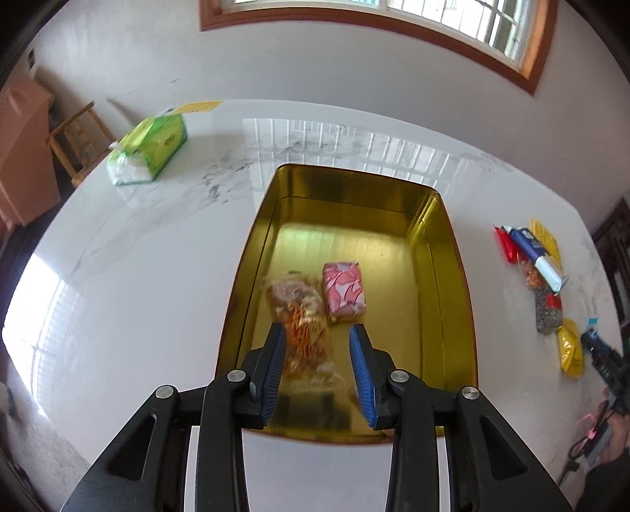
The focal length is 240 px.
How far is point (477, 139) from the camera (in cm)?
87.4
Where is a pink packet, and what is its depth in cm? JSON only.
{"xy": [344, 292], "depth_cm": 18.7}
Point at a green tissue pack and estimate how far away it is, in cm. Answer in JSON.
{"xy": [136, 158], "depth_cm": 25.3}
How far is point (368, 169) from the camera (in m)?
0.321
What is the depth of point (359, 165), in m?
0.325
